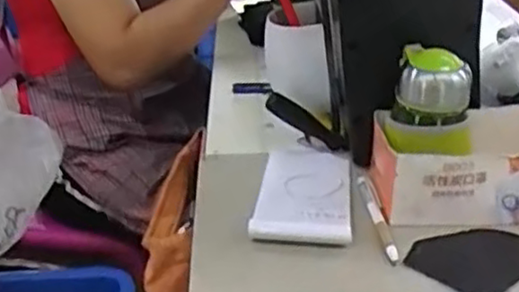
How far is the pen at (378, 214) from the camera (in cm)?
63.2
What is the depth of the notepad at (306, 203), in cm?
66.2
